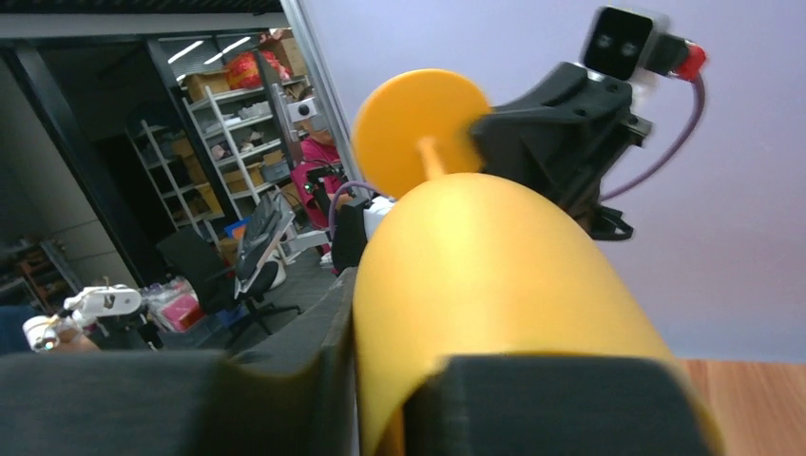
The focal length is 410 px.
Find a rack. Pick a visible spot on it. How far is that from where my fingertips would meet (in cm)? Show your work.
Where the fingertips would meet: pixel (382, 279), depth ≈ 14.9 cm
Rack: pixel (185, 189), depth ≈ 420.2 cm
Ahead = object depth - fingertip depth = 420.2 - 14.9 = 405.3 cm
Right of the fingertips ≈ -219.9 cm
Down from the fingertips ≈ -39.1 cm
Distance = sqrt(ahead^2 + right^2 + down^2) = sqrt(405.3^2 + (-219.9)^2 + (-39.1)^2) = 462.8 cm
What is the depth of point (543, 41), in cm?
62.2
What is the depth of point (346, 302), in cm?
10.7
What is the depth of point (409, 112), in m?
0.214
